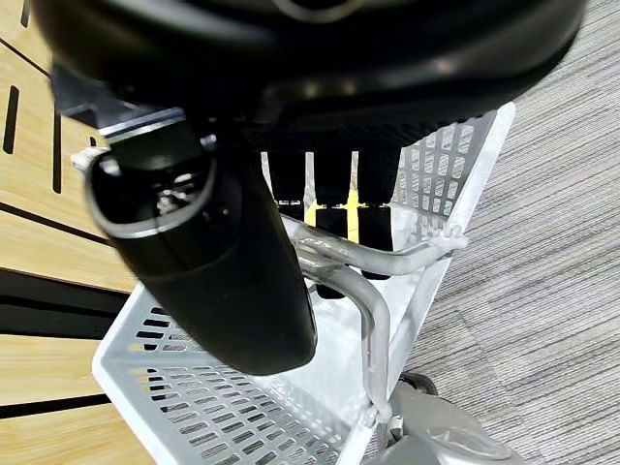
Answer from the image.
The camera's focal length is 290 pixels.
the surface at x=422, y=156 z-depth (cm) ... 29.6
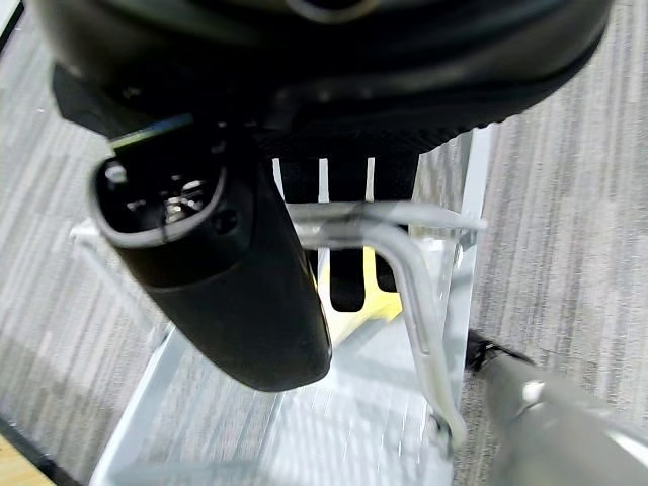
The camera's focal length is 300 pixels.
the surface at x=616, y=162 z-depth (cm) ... 57.3
